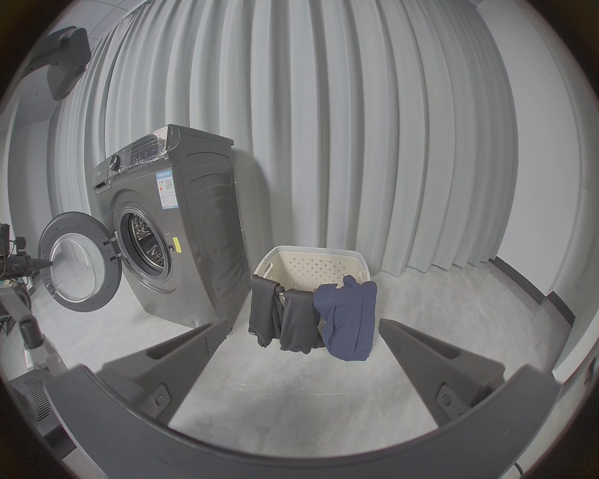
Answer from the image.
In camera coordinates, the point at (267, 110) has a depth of 651 millimetres.
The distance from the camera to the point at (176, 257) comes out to 468 millimetres.
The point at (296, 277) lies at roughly 758 millimetres from the camera.
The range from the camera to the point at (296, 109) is 704 millimetres.
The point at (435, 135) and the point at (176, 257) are 1425 millimetres apart.
